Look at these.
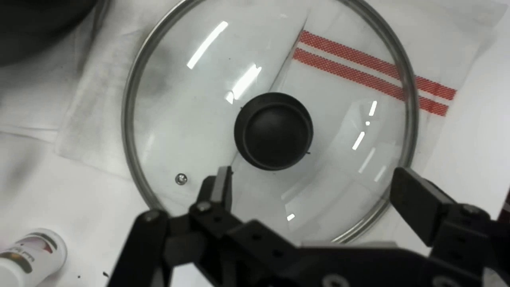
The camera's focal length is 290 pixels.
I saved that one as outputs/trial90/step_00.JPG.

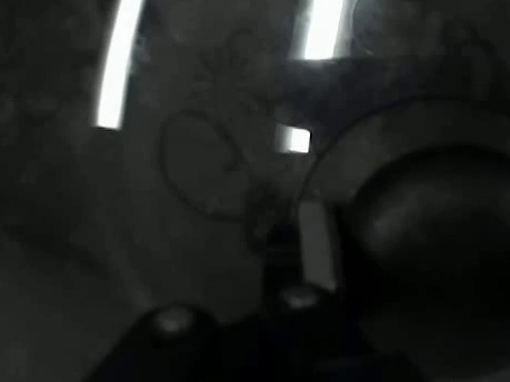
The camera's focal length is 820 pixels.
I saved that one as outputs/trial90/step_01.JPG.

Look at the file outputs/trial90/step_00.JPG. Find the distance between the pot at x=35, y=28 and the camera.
around 21.0 cm
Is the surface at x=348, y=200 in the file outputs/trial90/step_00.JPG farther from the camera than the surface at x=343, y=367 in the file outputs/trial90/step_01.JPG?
yes
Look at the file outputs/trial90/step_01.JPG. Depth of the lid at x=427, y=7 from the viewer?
around 21.1 cm
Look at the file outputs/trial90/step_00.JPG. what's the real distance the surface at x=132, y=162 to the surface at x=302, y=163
around 14.8 cm
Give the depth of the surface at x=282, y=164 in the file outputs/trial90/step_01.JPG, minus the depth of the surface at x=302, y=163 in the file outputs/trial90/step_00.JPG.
-4.3 cm
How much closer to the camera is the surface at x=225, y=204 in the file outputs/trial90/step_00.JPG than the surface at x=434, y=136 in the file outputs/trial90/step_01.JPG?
3.6 cm
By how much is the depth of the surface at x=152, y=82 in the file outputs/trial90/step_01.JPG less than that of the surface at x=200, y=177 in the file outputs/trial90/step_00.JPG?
4.3 cm
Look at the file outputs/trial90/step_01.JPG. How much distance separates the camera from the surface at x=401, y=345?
around 15.6 cm
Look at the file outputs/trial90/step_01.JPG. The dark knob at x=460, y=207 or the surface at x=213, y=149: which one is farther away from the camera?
the surface at x=213, y=149
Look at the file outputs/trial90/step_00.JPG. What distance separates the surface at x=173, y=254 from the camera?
around 11.0 cm
